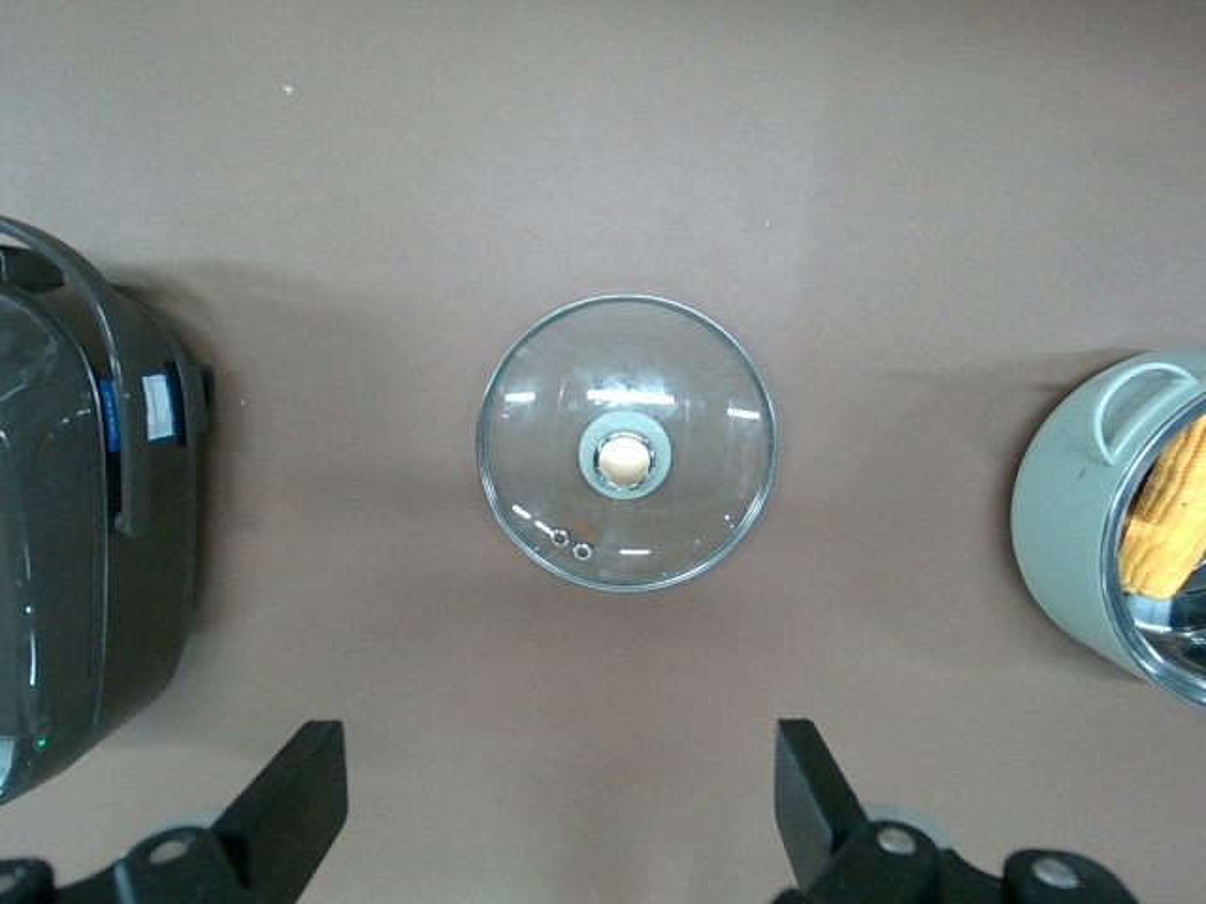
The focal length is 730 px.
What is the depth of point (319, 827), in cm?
13.8
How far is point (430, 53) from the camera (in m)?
0.543
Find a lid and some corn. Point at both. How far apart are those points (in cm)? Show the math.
Lid: pixel (626, 443), depth ≈ 53.2 cm
Corn: pixel (1163, 511), depth ≈ 49.7 cm
Difference in the image plane ≈ 37.1 cm
Depth difference = 53.2 - 49.7 = 3.5 cm
Straight-line distance = sqrt(difference in the image plane^2 + depth difference^2) = sqrt(37.1^2 + 3.5^2) = 37.3 cm
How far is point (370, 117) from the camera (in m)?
0.551
